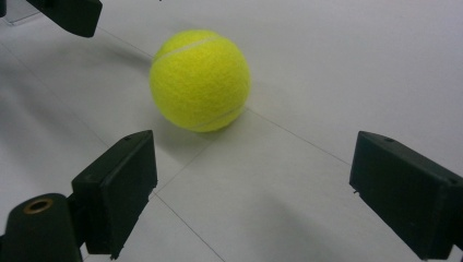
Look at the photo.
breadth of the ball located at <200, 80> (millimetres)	62
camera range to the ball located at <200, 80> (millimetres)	131
